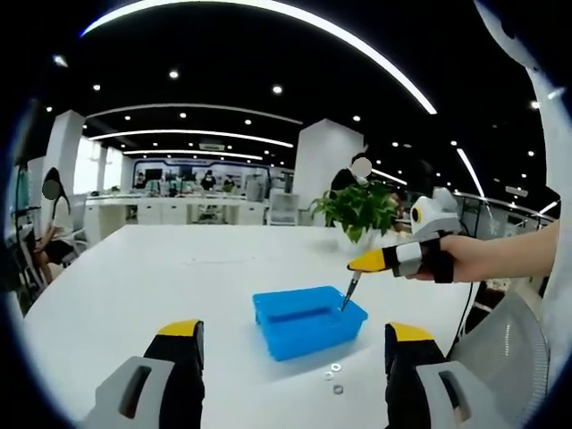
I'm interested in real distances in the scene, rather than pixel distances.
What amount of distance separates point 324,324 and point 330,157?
10.536ft

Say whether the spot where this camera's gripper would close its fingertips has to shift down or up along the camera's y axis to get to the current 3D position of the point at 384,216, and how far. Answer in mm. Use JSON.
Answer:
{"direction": "up", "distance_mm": 125}

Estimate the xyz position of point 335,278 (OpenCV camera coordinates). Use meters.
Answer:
(0.118, 0.136, 0.544)

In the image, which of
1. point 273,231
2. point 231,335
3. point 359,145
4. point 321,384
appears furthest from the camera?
point 359,145

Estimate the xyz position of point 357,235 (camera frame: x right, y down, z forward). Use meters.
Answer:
(0.255, 0.011, 0.751)

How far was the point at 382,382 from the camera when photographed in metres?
0.18

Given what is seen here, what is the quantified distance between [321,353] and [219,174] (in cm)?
533.6

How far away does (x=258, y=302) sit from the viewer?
0.950 feet

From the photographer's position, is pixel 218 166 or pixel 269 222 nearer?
pixel 269 222

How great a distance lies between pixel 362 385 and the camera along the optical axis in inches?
7.16

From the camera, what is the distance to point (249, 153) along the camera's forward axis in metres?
4.87

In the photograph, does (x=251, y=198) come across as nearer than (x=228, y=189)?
Yes

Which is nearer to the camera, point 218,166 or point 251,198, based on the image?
point 251,198

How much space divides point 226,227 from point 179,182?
4668 mm

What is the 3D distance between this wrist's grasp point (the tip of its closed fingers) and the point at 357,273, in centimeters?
14.7

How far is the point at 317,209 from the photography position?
82.6cm

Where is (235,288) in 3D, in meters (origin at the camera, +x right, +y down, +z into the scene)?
(-0.144, 0.132, 0.419)

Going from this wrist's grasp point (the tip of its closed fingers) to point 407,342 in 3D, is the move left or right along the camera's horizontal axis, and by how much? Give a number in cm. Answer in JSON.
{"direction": "right", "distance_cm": 5.2}

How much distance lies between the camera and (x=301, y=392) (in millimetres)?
172

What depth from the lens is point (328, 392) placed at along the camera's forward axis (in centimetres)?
17.3

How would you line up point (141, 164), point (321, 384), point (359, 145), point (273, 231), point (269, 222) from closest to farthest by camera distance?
1. point (321, 384)
2. point (273, 231)
3. point (269, 222)
4. point (359, 145)
5. point (141, 164)

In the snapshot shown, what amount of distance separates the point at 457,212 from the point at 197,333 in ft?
1.09

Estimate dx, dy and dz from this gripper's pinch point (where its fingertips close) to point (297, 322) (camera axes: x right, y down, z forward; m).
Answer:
(-0.002, 0.107, 0.206)

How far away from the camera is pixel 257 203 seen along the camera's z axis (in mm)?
2850

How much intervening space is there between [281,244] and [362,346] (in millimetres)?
617

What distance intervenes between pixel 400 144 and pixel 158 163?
6.40 meters

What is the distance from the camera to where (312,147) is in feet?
10.95
